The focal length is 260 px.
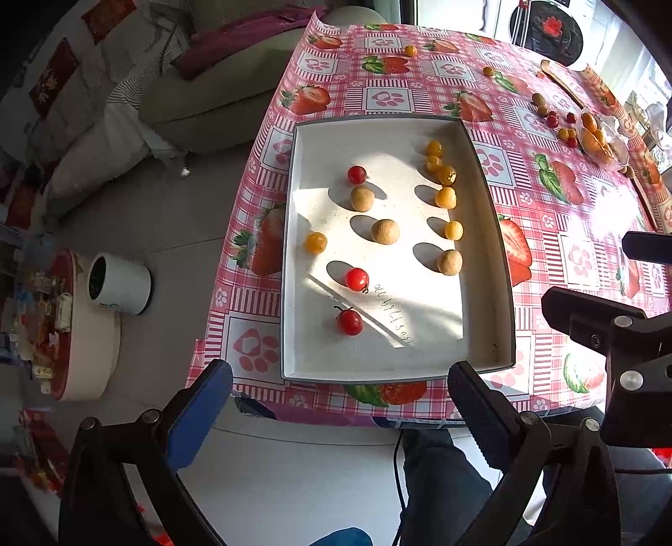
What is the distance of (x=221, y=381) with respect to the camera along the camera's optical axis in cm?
9.4

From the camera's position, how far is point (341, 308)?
9.72 inches

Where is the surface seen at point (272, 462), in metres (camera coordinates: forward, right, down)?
(0.747, -0.235, 0.624)

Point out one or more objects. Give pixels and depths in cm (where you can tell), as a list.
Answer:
- white cylinder (120, 284): 77.1 cm
- white tray (487, 235): 23.1 cm
- round box (63, 336)

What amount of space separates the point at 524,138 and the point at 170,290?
4.063ft

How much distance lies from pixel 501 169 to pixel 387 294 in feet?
0.748

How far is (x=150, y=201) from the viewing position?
43.44 inches

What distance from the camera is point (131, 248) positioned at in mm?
1054

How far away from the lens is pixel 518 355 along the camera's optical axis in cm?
21.3

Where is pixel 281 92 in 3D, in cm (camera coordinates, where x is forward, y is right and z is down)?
(29.4, -8.3, -28.5)

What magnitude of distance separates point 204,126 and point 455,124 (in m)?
0.966

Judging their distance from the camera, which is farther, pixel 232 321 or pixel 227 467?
pixel 227 467

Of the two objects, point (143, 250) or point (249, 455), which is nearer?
point (249, 455)

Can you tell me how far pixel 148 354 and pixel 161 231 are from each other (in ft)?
1.925

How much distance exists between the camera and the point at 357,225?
0.866 ft

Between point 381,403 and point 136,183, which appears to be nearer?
point 381,403

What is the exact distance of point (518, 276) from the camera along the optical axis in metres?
0.230

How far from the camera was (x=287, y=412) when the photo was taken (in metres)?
0.237
